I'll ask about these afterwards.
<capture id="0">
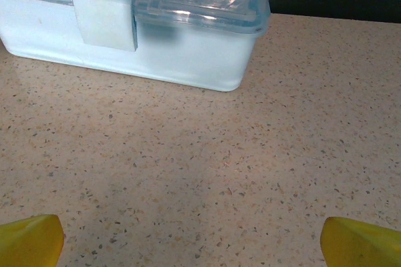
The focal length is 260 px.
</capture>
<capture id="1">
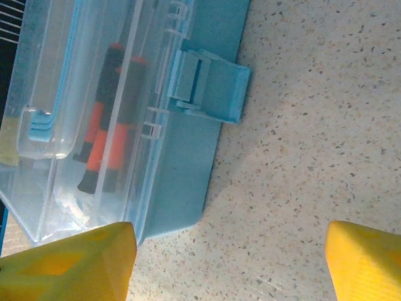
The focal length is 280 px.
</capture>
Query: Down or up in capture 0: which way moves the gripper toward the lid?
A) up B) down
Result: A)
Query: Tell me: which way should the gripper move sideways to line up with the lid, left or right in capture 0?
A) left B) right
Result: B)
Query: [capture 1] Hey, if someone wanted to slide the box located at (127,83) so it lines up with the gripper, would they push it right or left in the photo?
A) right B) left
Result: A)
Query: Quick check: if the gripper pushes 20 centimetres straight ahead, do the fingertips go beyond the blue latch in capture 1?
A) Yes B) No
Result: A)
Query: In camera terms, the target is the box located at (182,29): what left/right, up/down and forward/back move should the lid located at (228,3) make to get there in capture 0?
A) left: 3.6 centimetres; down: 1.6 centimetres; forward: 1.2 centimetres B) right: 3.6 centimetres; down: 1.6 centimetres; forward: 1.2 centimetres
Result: A)
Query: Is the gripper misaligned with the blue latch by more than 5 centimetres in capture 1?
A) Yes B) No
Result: B)
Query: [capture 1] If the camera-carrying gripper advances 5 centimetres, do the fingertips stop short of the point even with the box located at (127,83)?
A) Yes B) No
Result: A)
